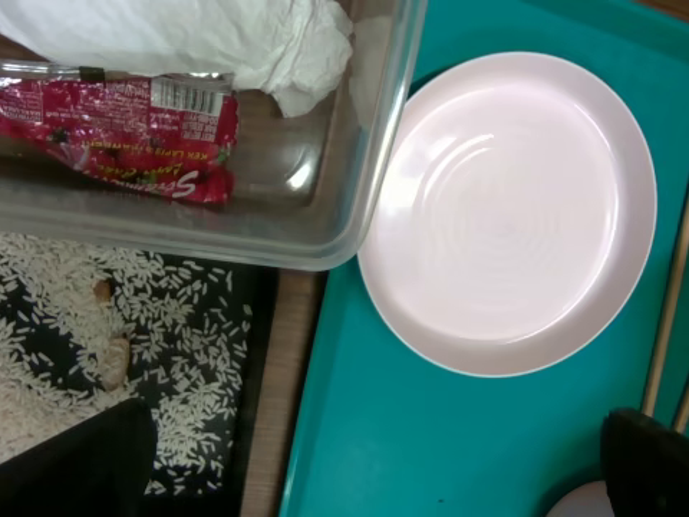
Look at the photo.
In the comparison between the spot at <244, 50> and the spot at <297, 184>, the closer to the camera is the spot at <244, 50>.
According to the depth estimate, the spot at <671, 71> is 11.0 inches from the camera.
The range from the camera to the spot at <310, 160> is 10.4 inches.
